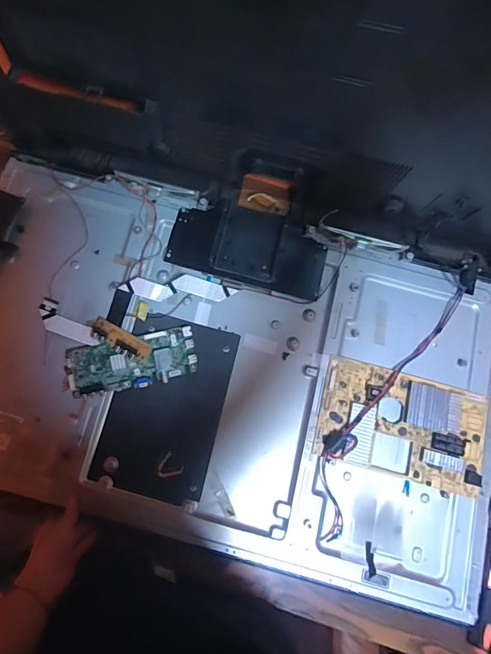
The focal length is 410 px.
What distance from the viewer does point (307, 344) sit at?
0.72m

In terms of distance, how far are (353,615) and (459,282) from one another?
565 mm

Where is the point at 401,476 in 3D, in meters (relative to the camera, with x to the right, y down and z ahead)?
(0.241, 0.235, 0.699)

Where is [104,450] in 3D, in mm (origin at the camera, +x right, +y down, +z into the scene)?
(-228, 197, 642)

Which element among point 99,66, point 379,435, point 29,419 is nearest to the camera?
point 99,66

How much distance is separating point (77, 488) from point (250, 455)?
0.28m

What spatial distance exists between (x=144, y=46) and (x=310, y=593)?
81.6 cm

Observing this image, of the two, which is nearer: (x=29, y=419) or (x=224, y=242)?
(x=29, y=419)

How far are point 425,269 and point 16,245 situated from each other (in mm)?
730

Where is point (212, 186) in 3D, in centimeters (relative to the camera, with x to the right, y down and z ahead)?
(-6.4, -26.1, 74.0)

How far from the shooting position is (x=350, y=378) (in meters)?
0.71

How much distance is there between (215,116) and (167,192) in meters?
0.17

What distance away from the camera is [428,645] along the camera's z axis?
67.0 centimetres

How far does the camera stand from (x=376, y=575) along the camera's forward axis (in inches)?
25.93

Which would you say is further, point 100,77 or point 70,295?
point 70,295

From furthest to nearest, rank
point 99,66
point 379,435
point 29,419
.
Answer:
point 379,435
point 29,419
point 99,66

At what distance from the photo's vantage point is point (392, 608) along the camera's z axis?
669 mm

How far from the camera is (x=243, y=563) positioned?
0.66 m

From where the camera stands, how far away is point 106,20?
0.46 meters

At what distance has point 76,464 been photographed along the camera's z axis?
626mm

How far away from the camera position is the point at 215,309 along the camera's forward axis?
71.2 centimetres

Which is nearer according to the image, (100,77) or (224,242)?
(100,77)

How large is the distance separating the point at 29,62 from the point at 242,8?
0.31 m
